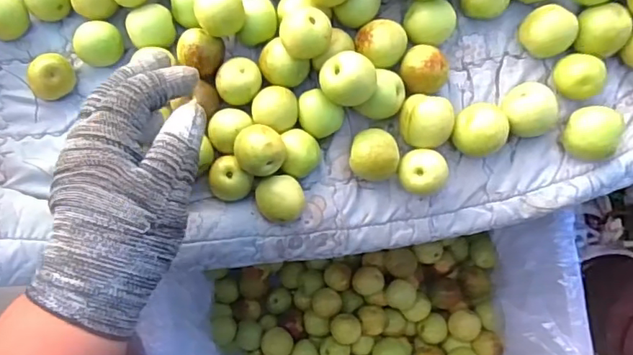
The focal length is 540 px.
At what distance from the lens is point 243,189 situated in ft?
1.280

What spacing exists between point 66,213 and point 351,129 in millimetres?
227

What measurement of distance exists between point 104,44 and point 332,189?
202 mm

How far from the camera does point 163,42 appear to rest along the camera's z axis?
39.8cm

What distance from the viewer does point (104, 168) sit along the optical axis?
263 millimetres

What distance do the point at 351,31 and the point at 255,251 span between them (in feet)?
0.592

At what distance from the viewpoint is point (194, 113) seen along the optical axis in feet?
0.979

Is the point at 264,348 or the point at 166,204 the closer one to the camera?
the point at 166,204

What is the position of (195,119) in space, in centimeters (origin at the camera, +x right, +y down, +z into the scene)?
(-6.9, -3.2, 29.7)

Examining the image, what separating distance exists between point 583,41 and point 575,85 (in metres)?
0.036

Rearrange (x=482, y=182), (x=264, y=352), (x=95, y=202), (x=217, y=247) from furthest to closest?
(x=264, y=352) → (x=482, y=182) → (x=217, y=247) → (x=95, y=202)

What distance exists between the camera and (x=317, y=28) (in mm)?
370

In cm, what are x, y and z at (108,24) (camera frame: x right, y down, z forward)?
(-15.7, -11.5, 38.8)

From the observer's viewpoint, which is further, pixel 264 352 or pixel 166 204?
pixel 264 352

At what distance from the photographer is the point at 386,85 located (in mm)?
400

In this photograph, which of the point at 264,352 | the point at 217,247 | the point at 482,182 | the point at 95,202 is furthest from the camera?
the point at 264,352

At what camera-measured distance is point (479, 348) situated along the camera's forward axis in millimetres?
681

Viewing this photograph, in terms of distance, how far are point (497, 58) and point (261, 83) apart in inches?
7.28

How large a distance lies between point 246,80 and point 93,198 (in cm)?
16.7

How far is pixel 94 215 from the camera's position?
0.845 feet

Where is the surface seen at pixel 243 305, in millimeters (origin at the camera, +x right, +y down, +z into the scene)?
(-100, 170, 706)

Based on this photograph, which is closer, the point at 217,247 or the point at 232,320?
the point at 217,247

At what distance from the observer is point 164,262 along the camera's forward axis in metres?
0.276
